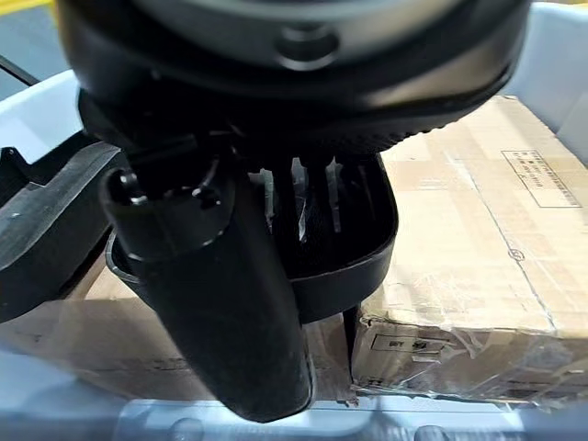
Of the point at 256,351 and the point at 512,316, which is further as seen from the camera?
the point at 512,316

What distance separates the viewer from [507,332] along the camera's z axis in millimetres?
128

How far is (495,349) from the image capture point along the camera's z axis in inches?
5.49

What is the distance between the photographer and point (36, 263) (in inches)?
5.55

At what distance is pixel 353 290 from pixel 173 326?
0.172ft

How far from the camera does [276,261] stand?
6.9 centimetres

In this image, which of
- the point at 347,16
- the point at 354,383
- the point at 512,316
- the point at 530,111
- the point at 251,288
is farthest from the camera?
the point at 530,111

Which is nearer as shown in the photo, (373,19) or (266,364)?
(373,19)

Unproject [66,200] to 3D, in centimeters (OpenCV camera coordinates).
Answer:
(-13.2, -1.8, 16.1)

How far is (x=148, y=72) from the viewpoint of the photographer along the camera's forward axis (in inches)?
1.81

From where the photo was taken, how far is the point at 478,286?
14.2 centimetres

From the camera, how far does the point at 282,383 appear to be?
8.3 cm

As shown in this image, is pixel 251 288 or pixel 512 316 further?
pixel 512 316

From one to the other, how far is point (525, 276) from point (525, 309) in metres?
0.02

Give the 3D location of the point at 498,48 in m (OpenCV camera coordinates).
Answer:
(0.037, -0.033, 0.049)

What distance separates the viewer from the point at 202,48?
0.04 meters

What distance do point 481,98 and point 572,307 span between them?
13.5 centimetres

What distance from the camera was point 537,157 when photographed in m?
0.23

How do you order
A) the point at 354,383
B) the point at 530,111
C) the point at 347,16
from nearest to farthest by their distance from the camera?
the point at 347,16, the point at 354,383, the point at 530,111

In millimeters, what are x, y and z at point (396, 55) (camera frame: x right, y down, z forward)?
(17, -29, 46)

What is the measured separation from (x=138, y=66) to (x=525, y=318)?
0.17 meters

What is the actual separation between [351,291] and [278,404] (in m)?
0.04
